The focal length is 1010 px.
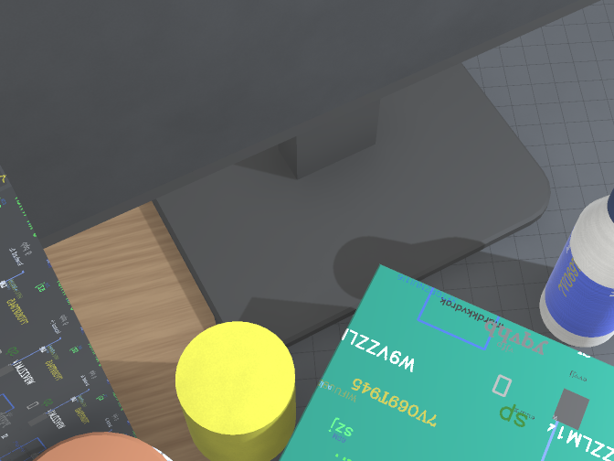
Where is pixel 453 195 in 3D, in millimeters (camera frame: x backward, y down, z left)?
(-610, -21, -89)

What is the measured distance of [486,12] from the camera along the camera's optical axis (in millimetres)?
546

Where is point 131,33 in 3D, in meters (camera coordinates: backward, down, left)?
(-0.421, -0.081, 0.073)

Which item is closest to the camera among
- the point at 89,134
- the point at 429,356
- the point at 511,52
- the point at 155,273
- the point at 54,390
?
the point at 54,390

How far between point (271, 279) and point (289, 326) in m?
0.031

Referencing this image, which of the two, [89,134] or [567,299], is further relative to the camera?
[567,299]

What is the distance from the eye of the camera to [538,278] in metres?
0.597

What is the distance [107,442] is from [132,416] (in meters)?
0.124

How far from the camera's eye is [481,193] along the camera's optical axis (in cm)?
61.1

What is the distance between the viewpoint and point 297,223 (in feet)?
1.971

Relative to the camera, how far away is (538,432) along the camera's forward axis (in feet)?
1.576

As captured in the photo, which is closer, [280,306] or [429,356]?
[429,356]

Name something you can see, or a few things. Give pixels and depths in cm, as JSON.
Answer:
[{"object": "monitor", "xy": [236, 93], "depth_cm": 49.3}, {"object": "cylinder", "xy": [238, 392], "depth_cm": 49.7}, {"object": "bottle", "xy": [609, 259], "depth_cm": 49.2}]

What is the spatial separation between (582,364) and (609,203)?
0.081m

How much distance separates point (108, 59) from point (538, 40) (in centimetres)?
35.4

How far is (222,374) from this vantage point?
501 mm

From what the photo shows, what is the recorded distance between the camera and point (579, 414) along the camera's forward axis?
48.4cm

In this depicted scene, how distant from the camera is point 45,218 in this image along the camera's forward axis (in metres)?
0.498
